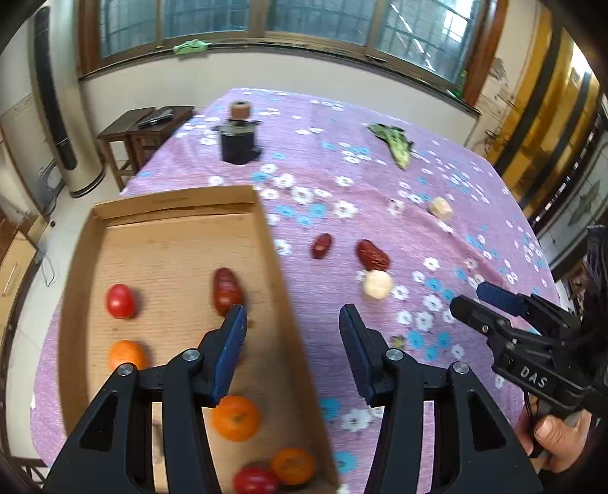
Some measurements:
Euclidean the cardboard tray seen at (x=283, y=304)–point (x=395, y=97)	1.33 meters.
3D distance between point (x=449, y=239) and point (x=338, y=259)	0.18 meters.
sensor-to-point (x=348, y=378) distance	0.18 meters.
